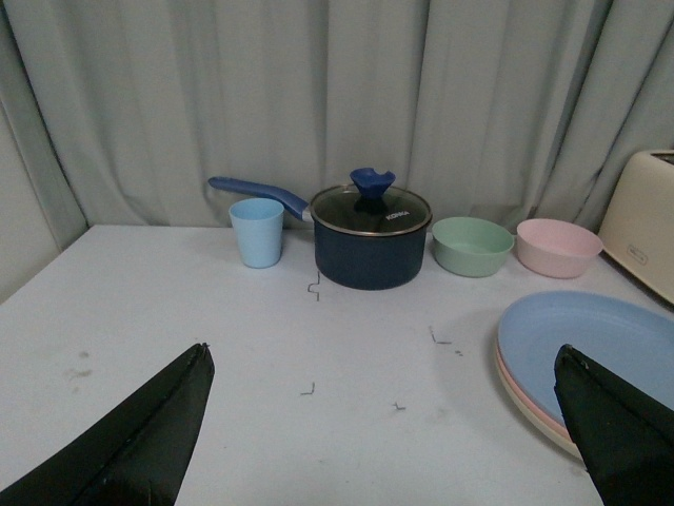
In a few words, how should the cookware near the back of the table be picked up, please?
Grip its long handle, keeping it level
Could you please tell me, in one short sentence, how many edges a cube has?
A cube has twelve edges.
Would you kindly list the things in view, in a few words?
Cup, lidded saucepan, two bowls, stacked plates, toaster, curtain, gripper fingers
How far from the blue plate at (590, 342) is the spot at pixel (470, 199)? Answer in inches.
11.0 inches
What's the distance from my viewpoint to the spot at pixel (593, 327)? Answer in inches.
19.2 inches
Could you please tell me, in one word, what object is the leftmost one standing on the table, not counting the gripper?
Cup
Depth of the blue plate at (590, 342) from the viewer? Answer in inches.
18.7 inches
